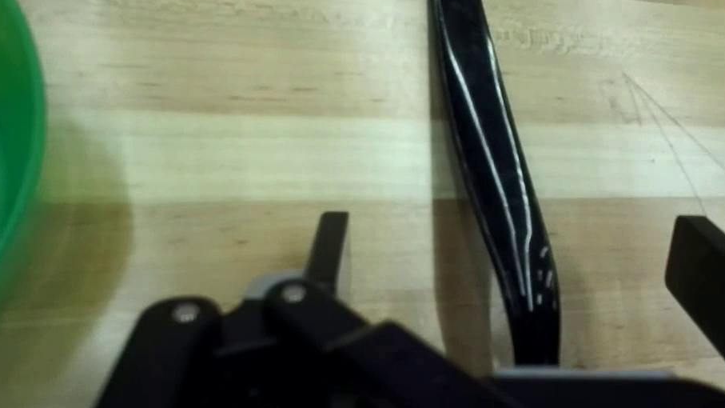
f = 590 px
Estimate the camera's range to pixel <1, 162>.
It's roughly 15.9 cm from the lens.
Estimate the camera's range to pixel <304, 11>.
It's roughly 18.9 cm from the lens.
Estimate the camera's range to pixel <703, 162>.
It's roughly 20.4 cm from the lens.
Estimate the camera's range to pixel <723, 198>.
It's roughly 20.2 cm from the lens.
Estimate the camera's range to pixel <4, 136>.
It's roughly 15.9 cm from the lens.
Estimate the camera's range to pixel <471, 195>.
It's roughly 16.6 cm from the lens.
